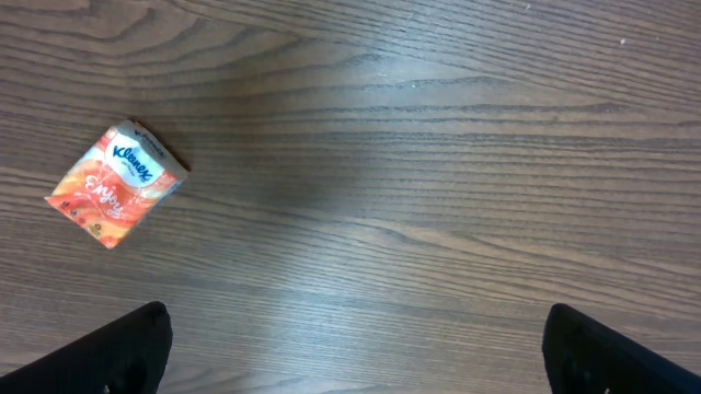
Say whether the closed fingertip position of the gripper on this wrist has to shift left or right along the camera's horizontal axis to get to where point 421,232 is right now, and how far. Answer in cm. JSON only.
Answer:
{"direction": "right", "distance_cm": 5.6}

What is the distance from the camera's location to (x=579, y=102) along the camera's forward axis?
0.260m

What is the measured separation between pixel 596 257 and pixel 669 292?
8.7 centimetres

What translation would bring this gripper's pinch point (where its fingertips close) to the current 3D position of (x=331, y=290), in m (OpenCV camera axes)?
(-0.017, 0.044, 0.203)

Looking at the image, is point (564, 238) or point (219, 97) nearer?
point (219, 97)

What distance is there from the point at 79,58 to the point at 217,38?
9.2 cm

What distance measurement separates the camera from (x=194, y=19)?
0.750 ft

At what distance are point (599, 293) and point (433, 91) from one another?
239 millimetres

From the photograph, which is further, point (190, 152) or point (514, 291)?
point (514, 291)

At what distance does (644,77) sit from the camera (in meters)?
0.257

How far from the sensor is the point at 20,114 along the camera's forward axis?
0.790 feet

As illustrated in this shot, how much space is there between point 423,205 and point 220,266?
0.169m

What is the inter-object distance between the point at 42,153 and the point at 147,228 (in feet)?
0.282

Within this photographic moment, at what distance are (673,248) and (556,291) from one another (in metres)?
0.105

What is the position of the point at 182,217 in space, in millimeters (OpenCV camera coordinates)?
(-130, 14, 270)

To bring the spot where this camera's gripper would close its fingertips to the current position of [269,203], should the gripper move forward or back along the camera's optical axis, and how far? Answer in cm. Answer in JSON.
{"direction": "forward", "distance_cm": 17.5}

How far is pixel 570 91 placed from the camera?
257 millimetres

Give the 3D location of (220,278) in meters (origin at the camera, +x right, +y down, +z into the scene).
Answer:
(-0.107, 0.065, 0.289)

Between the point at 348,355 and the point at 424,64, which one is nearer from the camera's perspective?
the point at 424,64

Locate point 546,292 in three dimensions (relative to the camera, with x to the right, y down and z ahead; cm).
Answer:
(17.1, 8.3, 31.2)

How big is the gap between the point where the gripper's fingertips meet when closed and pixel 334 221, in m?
0.184

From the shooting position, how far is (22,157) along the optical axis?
0.819ft

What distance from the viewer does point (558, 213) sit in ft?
0.945

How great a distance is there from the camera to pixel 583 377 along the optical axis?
7.8cm

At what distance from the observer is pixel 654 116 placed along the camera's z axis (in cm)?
26.7
